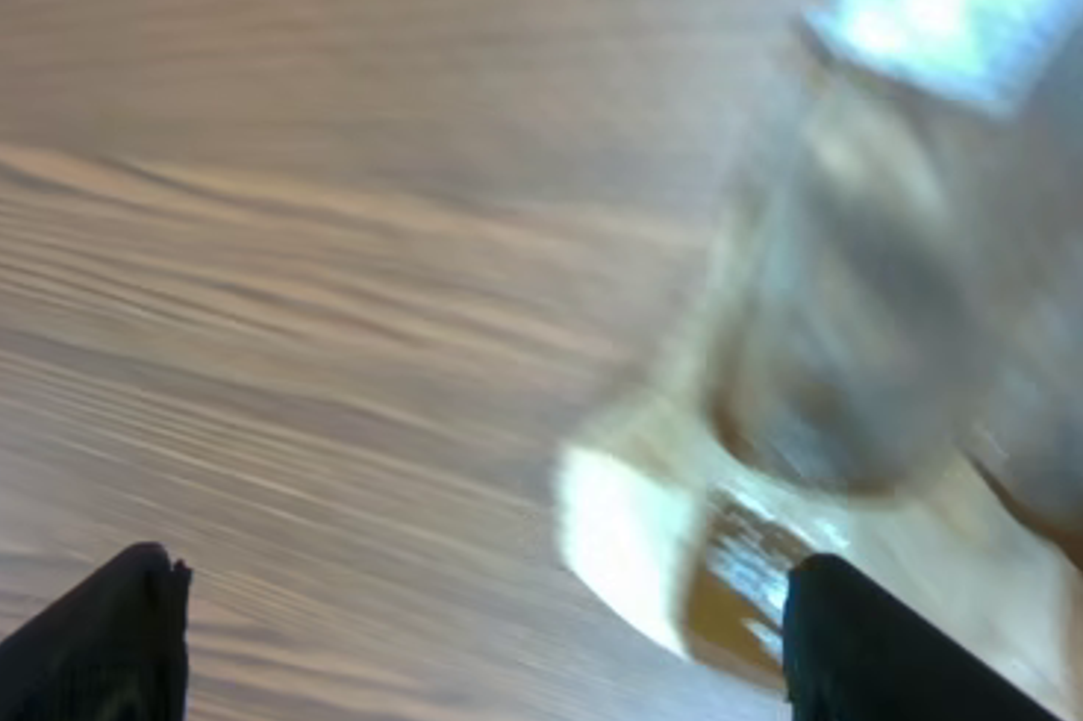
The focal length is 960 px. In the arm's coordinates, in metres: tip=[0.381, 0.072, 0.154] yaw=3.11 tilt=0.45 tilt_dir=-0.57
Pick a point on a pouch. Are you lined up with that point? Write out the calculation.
Pouch: at (990, 228)
Going straight down, the gripper lands at: (761, 266)
Offset right in the image ≈ 0.052 m
Offset up in the image ≈ 0.015 m
Image right, in the arm's axes = (cos(yaw), sin(yaw)) = (cos(3.11), sin(3.11)) = (-1.000, 0.032)
Image up, in the arm's axes = (-sin(yaw), cos(yaw)) = (-0.032, -1.000)
Move = offset right × image right + offset up × image up = 0.052 × (-1.000, 0.032) + 0.015 × (-0.032, -1.000) = (-0.052, -0.013) m
Target = tip + move = (0.381, 0.072) + (-0.052, -0.013) = (0.329, 0.059) m
Distance to move = √((-0.052)² + (-0.013)²) = 0.054 m
Lined up (within 0.02 m)? 0.054 ≥ 0.02, so no
